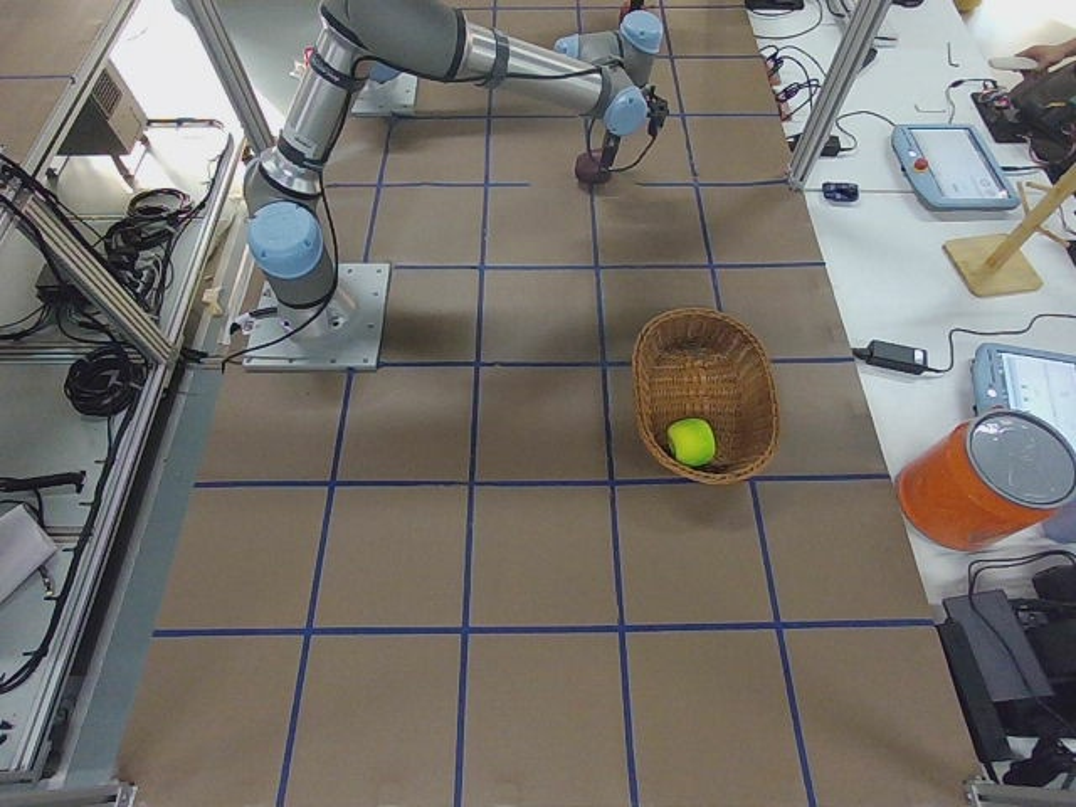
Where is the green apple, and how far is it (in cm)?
(691, 441), 99.8 cm
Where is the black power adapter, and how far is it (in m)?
(907, 358), 1.246 m
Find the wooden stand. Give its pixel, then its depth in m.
(991, 266), 1.369 m
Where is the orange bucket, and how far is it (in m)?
(994, 476), 0.920 m
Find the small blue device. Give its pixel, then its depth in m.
(831, 190), 1.499 m
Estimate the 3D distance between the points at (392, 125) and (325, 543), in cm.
103.2
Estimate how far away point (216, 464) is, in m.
1.079
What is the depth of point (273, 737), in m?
0.876
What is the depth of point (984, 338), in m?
1.292
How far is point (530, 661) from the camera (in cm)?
92.4
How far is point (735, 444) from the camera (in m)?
1.079
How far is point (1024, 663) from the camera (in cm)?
89.6
